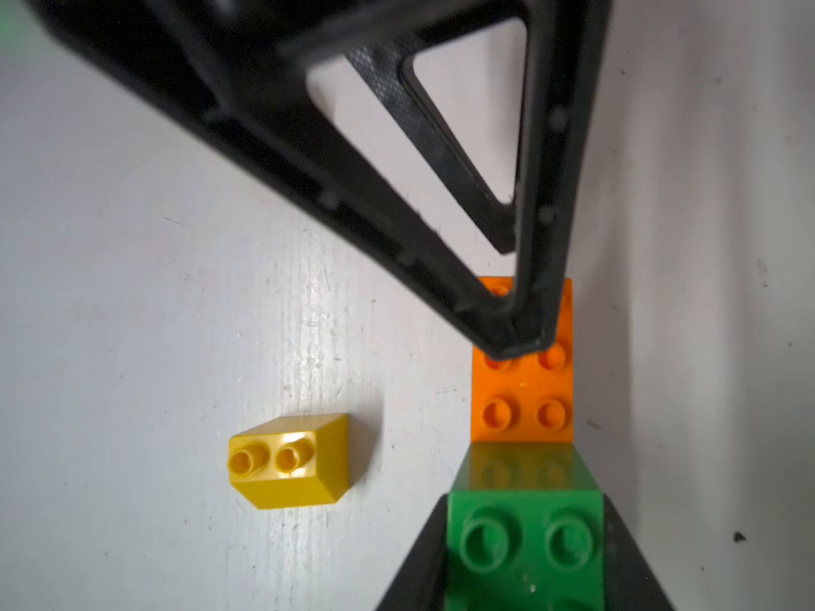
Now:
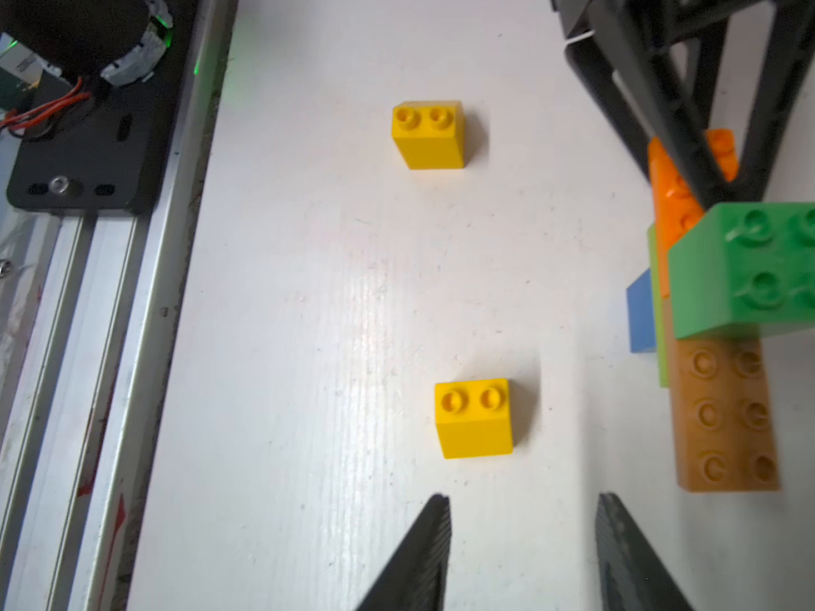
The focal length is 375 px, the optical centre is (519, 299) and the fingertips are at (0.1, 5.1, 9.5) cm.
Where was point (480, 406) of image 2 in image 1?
[277, 466]
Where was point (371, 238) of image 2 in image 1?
[186, 243]
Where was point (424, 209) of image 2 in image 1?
[250, 208]
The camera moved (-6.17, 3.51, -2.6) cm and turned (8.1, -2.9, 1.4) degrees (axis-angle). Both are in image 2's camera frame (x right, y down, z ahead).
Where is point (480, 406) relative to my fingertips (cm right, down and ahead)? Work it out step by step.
Same point in image 1: (277, 466)
Lens distortion: small
With the camera's turn undone = (277, 466) rotated by (-8.1, 2.9, -1.4) degrees = (291, 534)
Disparity in x = 291 - 480 = -189 px
Pixels from centre = 291 - 519 = -228 px
Depth = (focal length · move right - pixels from centre · move ahead) / disparity = (375 · (-6.17) - (-228) · (-2.6)) / (-189) = (-2313.75 - 592.8) / (-189) = -2906.55 / (-189) = 15.4 cm
Right of the camera ≈ -1.6 cm
Down from the camera ≈ 4.1 cm
From the fingertips = (right, down, depth) - fingertips = (-1.6, 4.1, 15.4) - (0.1, 5.1, 9.5) = (-1.7, -1.0, 5.9) cm
Between the fingers? no
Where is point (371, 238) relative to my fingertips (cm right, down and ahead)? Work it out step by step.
Same point in image 1: (186, 243)
Lens distortion: small
With the camera's turn undone = (186, 243) rotated by (-8.1, 2.9, -1.4) degrees = (221, 305)
Disparity in x = 221 - 371 = -150 px
Pixels from centre = 221 - 519 = -298 px
Depth = (focal length · move right - pixels from centre · move ahead) / disparity = (375 · (-6.17) - (-298) · (-2.6)) / (-150) = (-2313.75 - 774.8) / (-150) = -3088.55 / (-150) = 20.6 cm
Right of the camera ≈ -8.1 cm
Down from the camera ≈ -3.1 cm
From the fingertips = (right, down, depth) - fingertips = (-8.1, -3.1, 20.6) - (0.1, 5.1, 9.5) = (-8.2, -8.2, 11.1) cm
Between the fingers? no
